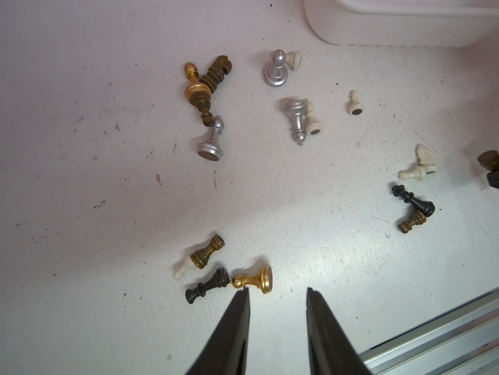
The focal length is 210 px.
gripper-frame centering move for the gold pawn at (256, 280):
0.7 inches left, 3.2 inches down.
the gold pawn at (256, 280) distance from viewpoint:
8.0 inches.
